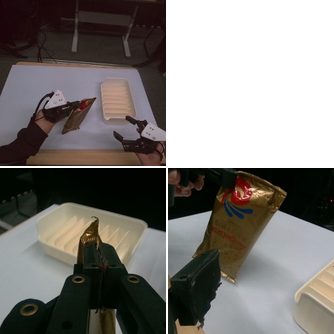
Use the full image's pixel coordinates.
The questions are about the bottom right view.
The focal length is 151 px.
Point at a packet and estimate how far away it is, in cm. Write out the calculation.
Location: (237, 224)
Opposite edges: (213, 209), (258, 236)
Size in the image = sqrt((258 - 213)^2 + (236 - 209)^2) = 52 px
Physical size ≈ 8.2 cm
Depth = focal length * physical size / size in the image = 151 * 8.2 / 52 = 23.8 cm
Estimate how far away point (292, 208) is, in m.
1.61
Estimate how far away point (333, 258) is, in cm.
40.2
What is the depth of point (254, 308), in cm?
26.7
